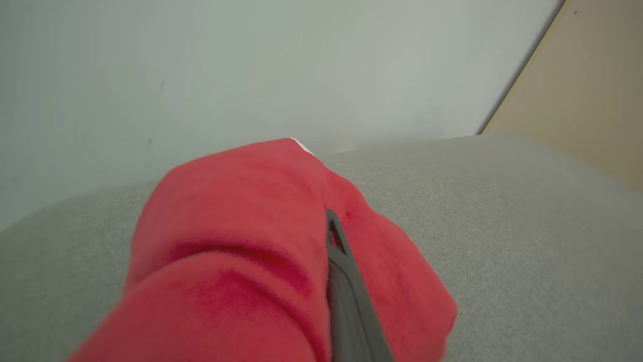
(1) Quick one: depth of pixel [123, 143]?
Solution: ~365mm.
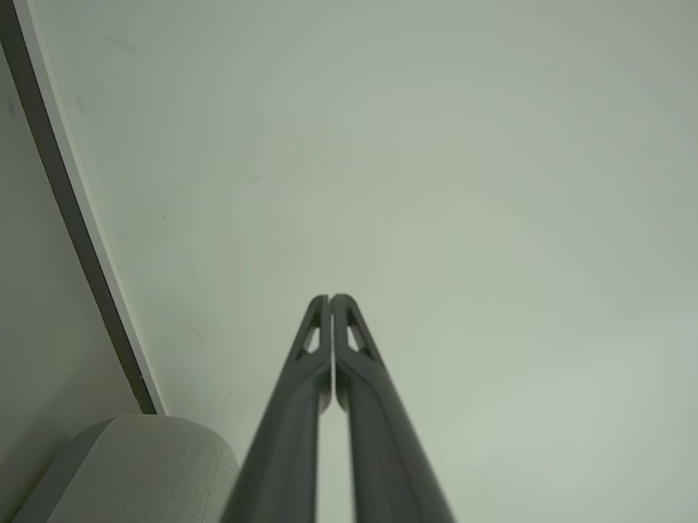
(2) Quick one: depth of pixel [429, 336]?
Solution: ~799mm.
